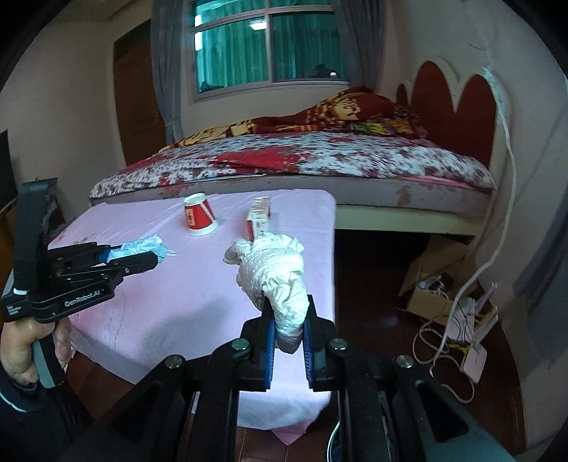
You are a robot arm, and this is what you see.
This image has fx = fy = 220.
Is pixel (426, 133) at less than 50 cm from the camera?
no
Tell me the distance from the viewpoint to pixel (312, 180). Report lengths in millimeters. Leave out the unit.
655
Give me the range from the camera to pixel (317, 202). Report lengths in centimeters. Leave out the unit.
54.8
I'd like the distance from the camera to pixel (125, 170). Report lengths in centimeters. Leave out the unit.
93.5
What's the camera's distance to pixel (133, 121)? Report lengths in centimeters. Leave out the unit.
182.7
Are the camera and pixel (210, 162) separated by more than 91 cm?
no
